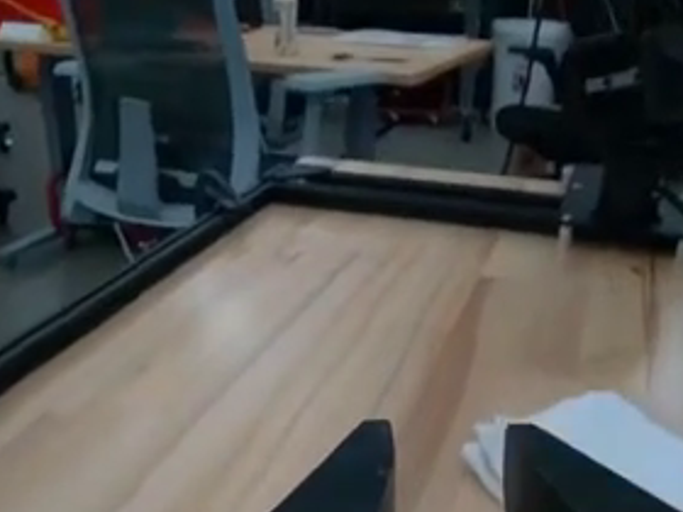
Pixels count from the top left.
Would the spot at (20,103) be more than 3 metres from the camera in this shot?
yes
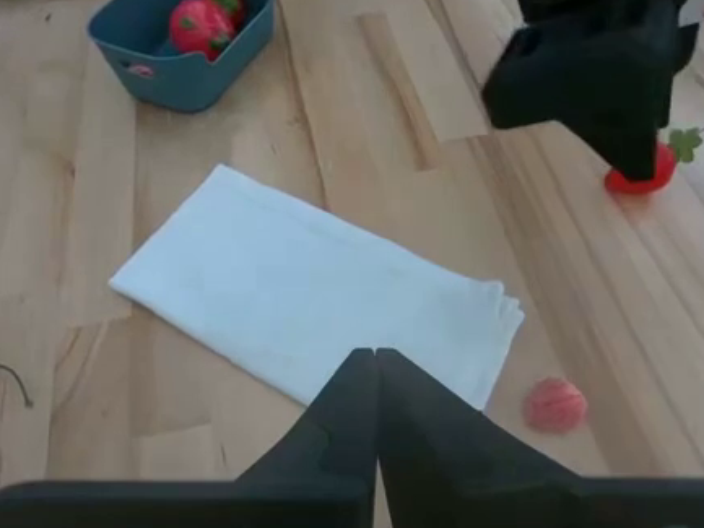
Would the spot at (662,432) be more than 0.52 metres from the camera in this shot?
no
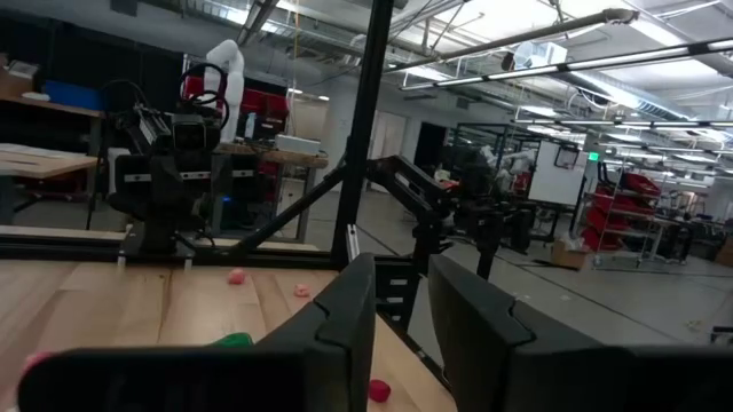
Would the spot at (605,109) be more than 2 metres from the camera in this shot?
yes
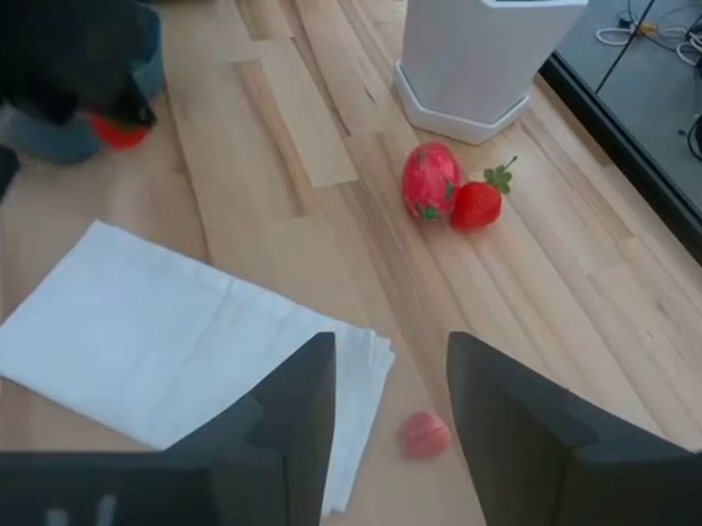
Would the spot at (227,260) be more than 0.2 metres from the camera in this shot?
yes
